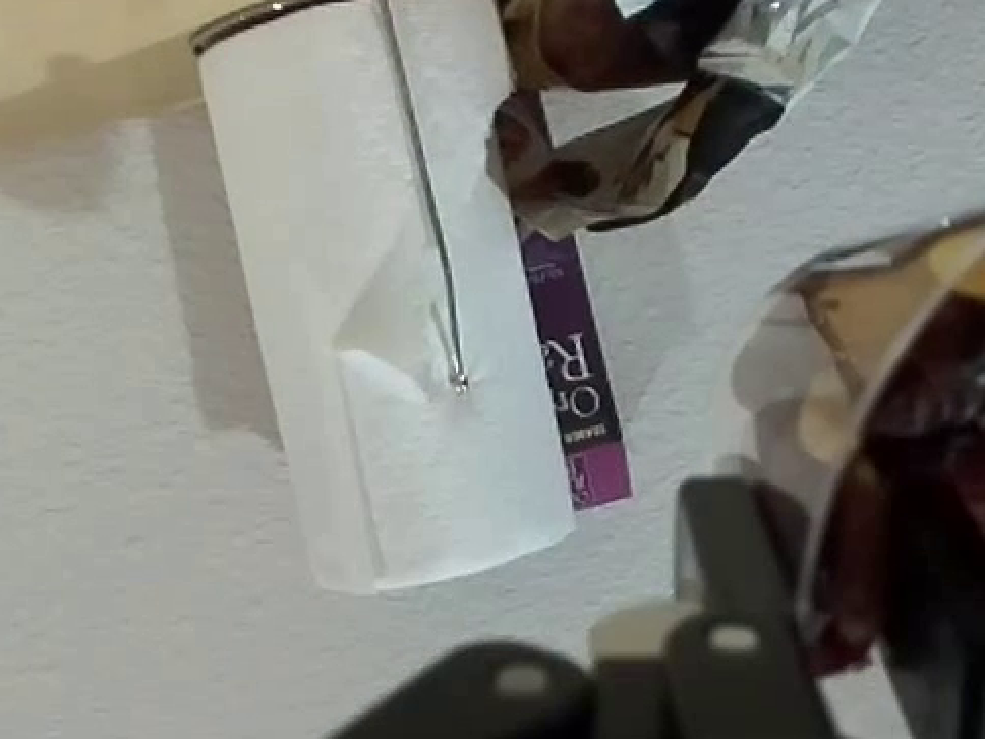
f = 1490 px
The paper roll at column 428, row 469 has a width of 14 centimetres.
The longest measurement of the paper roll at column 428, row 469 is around 29 centimetres.
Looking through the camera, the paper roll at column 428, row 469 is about 75 centimetres away.
